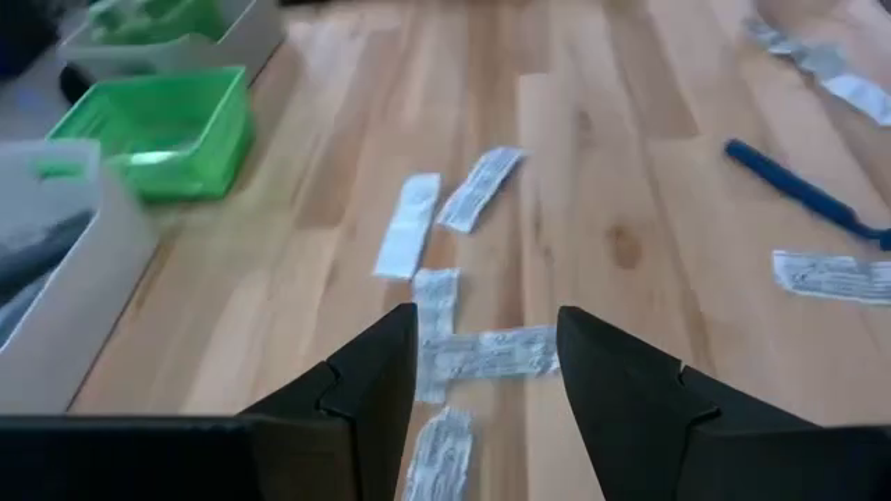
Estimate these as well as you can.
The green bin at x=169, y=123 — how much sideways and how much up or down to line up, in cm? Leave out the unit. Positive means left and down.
+28.0, -2.7
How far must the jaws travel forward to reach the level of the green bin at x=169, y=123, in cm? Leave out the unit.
35.0
